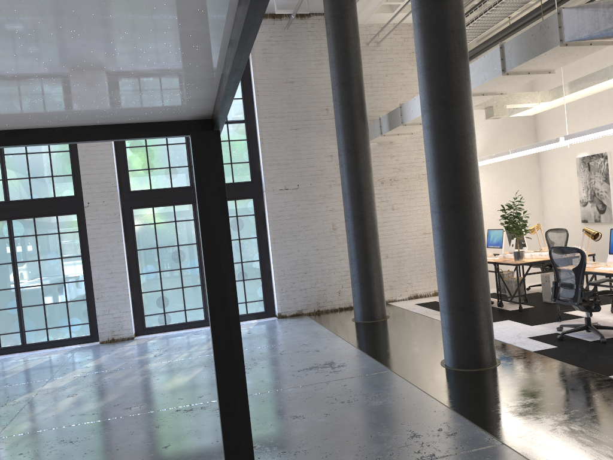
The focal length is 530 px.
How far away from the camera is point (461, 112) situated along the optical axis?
5.32 meters

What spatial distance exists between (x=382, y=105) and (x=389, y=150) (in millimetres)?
845

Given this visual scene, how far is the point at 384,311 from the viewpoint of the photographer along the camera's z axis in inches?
334

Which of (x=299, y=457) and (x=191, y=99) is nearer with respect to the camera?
(x=191, y=99)

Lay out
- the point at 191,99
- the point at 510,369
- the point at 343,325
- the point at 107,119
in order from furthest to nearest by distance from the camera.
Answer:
the point at 343,325 → the point at 510,369 → the point at 107,119 → the point at 191,99

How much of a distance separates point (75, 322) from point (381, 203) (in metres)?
5.79

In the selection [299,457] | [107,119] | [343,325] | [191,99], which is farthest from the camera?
[343,325]

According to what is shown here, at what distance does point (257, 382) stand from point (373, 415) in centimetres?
169

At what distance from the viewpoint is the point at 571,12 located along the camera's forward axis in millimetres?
4589

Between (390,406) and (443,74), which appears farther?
(443,74)

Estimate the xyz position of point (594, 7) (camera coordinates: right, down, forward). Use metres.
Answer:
(2.38, -1.91, 4.40)

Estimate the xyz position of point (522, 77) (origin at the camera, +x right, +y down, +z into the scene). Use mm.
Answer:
(2374, -1766, 5840)

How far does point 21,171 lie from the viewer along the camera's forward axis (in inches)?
348

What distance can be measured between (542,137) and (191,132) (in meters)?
9.44

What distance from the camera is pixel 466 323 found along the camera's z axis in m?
5.38

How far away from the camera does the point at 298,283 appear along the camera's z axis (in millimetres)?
9574

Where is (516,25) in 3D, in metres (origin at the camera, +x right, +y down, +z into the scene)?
(3.37, -3.41, 8.51)

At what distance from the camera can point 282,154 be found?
9.50m

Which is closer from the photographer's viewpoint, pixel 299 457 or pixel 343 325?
pixel 299 457

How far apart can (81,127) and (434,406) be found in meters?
3.46

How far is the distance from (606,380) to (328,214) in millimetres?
5741

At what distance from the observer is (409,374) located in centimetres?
546

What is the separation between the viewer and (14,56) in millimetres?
1724
